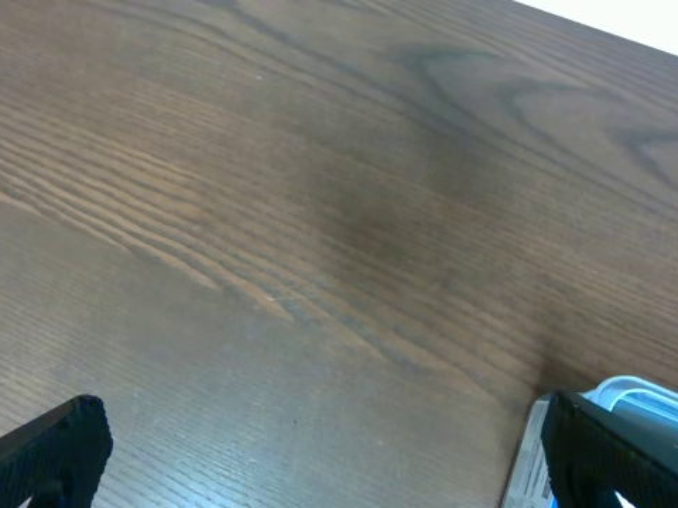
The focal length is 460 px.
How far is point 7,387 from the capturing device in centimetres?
31.2

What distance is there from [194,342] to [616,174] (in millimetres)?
361

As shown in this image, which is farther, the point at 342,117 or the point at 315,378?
the point at 342,117

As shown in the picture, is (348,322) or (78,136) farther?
(78,136)

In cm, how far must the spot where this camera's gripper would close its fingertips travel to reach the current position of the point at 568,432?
4.8

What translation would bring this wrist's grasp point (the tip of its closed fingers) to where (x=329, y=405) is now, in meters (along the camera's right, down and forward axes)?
(-0.001, 0.074, 0.230)

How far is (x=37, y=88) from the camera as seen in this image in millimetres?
375

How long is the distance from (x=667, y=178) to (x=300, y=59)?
1.054ft

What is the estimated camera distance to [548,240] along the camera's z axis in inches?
14.44

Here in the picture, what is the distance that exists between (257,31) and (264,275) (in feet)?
0.725

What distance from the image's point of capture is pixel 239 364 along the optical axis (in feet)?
1.074

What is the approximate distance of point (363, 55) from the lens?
400 mm

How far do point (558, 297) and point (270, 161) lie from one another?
247 mm

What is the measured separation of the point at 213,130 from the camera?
0.374 meters

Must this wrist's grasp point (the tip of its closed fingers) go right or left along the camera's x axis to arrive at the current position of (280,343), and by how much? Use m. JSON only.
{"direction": "left", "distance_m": 0.037}

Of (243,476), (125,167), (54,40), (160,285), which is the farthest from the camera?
(54,40)

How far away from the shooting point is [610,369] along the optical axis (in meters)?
0.344

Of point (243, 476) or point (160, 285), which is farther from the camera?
point (160, 285)

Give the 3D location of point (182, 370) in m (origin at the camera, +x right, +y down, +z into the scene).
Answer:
(-0.113, 0.084, 0.324)

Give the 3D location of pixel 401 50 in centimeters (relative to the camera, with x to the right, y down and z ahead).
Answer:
(5.4, -17.9, 40.4)

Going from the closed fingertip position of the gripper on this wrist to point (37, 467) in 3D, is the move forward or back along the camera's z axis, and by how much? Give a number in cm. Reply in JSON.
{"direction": "back", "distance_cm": 2.1}

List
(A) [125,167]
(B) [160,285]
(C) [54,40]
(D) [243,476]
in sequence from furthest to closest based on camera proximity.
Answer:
(C) [54,40] → (A) [125,167] → (B) [160,285] → (D) [243,476]

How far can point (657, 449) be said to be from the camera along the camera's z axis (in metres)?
0.070

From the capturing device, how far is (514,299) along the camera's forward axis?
35.3 cm

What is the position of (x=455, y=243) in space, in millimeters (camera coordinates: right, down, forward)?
(90, -8, 361)

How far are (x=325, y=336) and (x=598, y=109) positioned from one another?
0.990 feet

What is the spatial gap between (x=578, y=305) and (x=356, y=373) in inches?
6.94
